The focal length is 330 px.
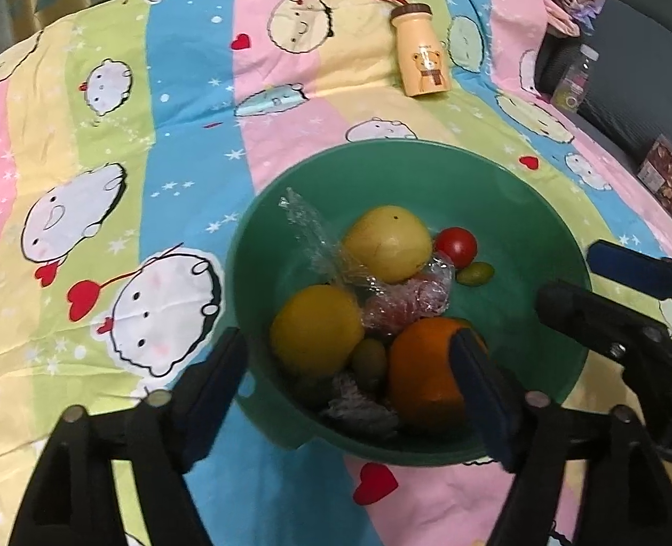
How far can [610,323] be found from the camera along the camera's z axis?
0.263ft

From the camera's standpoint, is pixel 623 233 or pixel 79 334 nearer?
pixel 79 334

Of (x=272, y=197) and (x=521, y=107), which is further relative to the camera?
(x=521, y=107)

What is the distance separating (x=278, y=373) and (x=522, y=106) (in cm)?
57.7

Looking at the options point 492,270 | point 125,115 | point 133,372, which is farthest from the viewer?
point 125,115

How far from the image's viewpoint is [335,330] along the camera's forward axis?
0.565ft

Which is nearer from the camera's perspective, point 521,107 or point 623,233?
point 623,233

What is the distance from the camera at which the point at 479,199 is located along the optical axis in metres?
0.22

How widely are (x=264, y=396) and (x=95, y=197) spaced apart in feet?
1.06

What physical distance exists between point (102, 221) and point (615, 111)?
85.9 centimetres

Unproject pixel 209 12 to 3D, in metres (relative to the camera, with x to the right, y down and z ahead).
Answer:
(-0.176, -0.340, 0.307)

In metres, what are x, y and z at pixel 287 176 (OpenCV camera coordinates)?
(-0.030, -0.060, 0.197)

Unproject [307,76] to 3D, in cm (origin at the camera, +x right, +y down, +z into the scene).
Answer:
(-4.3, -27.2, 39.4)

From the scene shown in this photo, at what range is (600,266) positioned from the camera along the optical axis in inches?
5.04

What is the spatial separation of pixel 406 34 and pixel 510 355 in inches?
16.40

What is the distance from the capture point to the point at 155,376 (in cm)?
19.5

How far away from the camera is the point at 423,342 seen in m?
0.16

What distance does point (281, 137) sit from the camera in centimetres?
34.0

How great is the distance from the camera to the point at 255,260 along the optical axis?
17.9cm

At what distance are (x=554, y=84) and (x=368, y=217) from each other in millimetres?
665

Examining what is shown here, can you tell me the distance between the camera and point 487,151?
13.36 inches

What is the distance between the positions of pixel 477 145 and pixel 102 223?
1.417 ft

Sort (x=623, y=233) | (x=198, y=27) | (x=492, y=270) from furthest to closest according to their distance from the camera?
(x=198, y=27) > (x=623, y=233) > (x=492, y=270)
